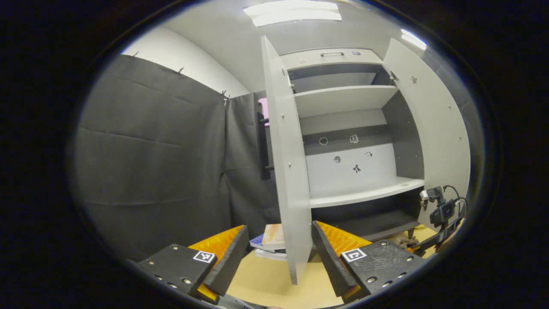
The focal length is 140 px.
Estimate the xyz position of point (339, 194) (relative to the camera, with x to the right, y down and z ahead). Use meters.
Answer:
(0.330, 0.216, 0.613)

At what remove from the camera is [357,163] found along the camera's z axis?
0.60m

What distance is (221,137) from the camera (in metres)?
0.98

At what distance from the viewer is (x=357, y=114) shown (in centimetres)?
61.9

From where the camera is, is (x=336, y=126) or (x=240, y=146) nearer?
(x=336, y=126)

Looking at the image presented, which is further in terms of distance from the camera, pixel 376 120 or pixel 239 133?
pixel 239 133

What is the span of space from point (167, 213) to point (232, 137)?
752mm

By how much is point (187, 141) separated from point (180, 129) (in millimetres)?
115

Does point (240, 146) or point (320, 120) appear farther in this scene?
point (240, 146)

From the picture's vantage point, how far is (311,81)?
543 millimetres

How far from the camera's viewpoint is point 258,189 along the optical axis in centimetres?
86.9

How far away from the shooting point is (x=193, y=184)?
2.599ft

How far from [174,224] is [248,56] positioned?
2850mm

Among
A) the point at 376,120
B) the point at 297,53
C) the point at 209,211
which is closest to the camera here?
the point at 297,53

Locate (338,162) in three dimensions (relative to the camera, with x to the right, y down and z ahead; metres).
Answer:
(0.323, 0.036, 0.628)

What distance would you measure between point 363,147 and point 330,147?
192mm

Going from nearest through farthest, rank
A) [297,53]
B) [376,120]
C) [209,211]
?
1. [297,53]
2. [376,120]
3. [209,211]

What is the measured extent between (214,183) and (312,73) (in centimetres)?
96.7

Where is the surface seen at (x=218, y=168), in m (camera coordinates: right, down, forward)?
(-0.395, 0.101, 0.930)

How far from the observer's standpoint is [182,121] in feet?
2.73

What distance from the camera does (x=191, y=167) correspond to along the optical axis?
82.7cm

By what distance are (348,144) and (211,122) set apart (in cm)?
101.6

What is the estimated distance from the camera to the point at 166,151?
68.3 cm
